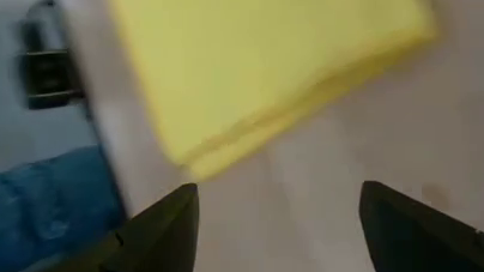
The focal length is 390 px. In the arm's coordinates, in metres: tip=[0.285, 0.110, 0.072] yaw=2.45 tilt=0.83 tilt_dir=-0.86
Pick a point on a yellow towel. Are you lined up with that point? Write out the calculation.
Yellow towel: at (270, 5)
Going straight down, the gripper lands at: (404, 147)
Error right in the image: about -0.072 m
Error up in the image: about 0.060 m
Image right, in the arm's axes = (cos(yaw), sin(yaw)) = (cos(2.45), sin(2.45)) = (-0.770, 0.638)
Image up, in the arm's axes = (-sin(yaw), cos(yaw)) = (-0.638, -0.770)
Move = error right * image right + error up * image up = -0.072 * (-0.770, 0.638) + 0.060 * (-0.638, -0.770) = (0.017, -0.092) m
Goal = tip + move = (0.285, 0.110) + (0.017, -0.092) = (0.302, 0.018) m
Distance to move = sqrt(0.017^2 + (-0.092)^2) = 0.094 m
Lined up (within 0.02 m)? 0.094 >= 0.02, so no
